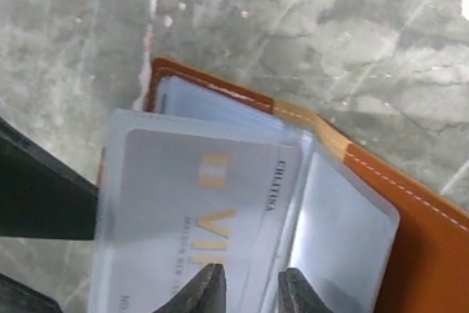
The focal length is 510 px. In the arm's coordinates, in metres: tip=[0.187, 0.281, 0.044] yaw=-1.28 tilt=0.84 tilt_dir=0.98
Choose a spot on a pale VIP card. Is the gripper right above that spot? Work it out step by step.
Pale VIP card: pixel (207, 199)
Going straight down, the gripper lands at: (306, 249)
Gap right in the image ≈ -0.021 m
Gap up in the image ≈ 0.019 m
Image right, in the arm's axes = (cos(yaw), sin(yaw)) = (cos(-1.28), sin(-1.28)) = (0.287, -0.958)
Image up, in the arm's axes = (-sin(yaw), cos(yaw)) = (0.958, 0.287)
Move = gap right * image right + gap up * image up = -0.021 * (0.287, -0.958) + 0.019 * (0.958, 0.287) = (0.012, 0.026) m
Target = tip + move = (0.187, 0.281) + (0.012, 0.026) = (0.199, 0.307) m
Distance to move = sqrt(0.012^2 + 0.026^2) = 0.029 m
Lined up (within 0.02 m)? 0.029 >= 0.02, so no
